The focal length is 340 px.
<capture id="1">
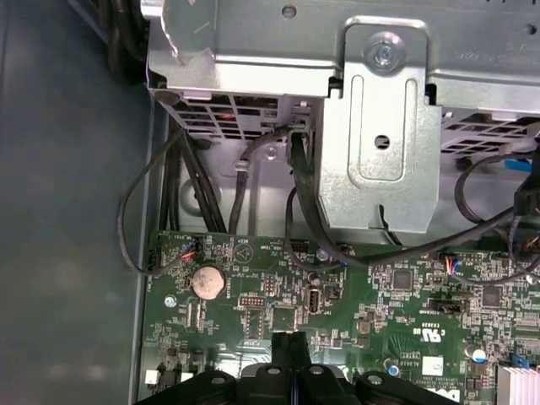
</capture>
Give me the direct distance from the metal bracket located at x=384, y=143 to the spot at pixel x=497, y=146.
109 millimeters
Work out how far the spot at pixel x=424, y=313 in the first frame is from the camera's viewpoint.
212 millimeters
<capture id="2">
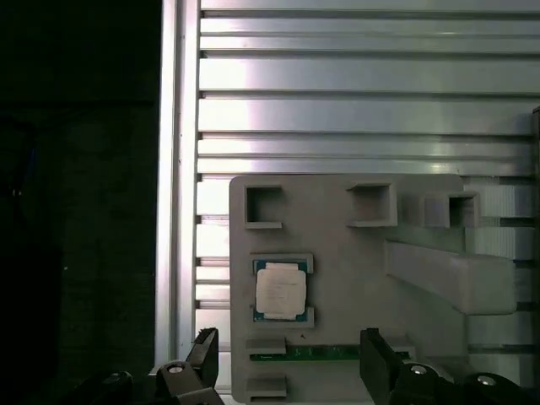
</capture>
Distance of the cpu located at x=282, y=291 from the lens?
291 millimeters
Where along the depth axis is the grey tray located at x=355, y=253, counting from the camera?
307 millimeters
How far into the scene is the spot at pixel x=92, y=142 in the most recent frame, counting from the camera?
1161 millimeters
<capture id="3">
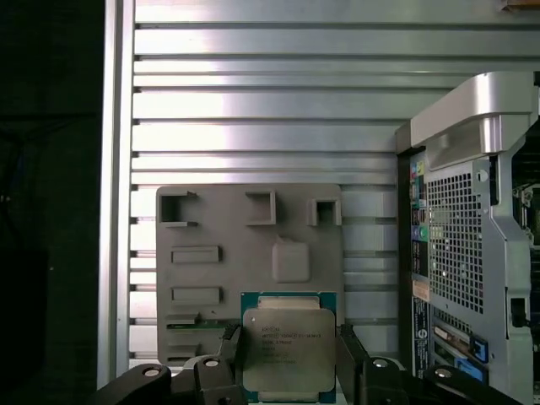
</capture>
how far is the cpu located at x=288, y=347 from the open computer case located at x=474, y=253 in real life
191 millimeters
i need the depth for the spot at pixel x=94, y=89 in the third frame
1236 millimeters
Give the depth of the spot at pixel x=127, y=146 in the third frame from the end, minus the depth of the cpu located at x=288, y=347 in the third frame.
27 millimeters
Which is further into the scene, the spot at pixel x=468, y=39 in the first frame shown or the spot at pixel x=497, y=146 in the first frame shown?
the spot at pixel x=497, y=146 in the first frame shown
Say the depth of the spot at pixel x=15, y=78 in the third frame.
1246 millimeters
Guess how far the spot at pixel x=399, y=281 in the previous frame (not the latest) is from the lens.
306 millimeters
